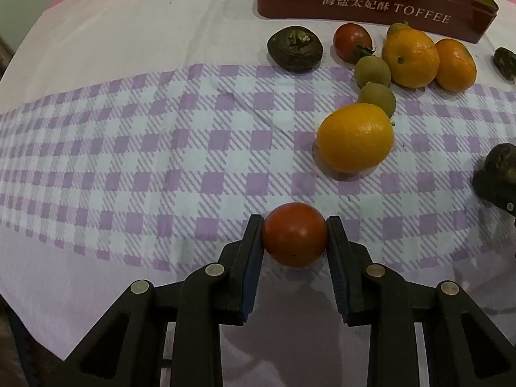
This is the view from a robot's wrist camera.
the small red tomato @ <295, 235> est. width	2.8 cm
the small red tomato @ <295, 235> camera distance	9.9 cm
